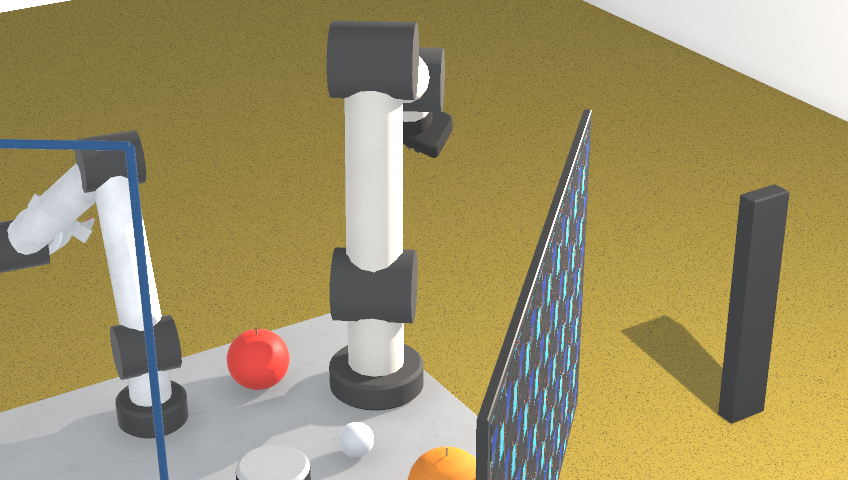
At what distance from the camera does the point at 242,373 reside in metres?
1.764

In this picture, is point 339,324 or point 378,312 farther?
point 339,324

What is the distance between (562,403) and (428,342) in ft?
7.471

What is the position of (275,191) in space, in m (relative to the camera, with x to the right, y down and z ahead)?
(-0.450, -0.147, 4.499)

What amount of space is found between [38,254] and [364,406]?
445 millimetres

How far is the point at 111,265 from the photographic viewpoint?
1.678m

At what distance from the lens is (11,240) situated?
1.799 meters

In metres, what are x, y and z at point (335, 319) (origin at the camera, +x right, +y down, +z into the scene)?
(-0.103, 0.093, 1.733)

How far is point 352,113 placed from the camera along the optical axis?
165.2 centimetres

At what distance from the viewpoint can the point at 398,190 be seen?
5.535 ft

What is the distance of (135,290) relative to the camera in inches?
65.82

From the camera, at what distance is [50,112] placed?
16.646ft

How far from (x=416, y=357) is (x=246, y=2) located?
453.8 centimetres

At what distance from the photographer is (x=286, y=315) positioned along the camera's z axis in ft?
12.567

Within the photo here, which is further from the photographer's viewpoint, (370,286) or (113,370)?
(113,370)

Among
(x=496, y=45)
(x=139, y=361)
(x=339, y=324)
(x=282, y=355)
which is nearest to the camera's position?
(x=139, y=361)

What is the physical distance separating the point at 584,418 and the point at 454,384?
33.0cm
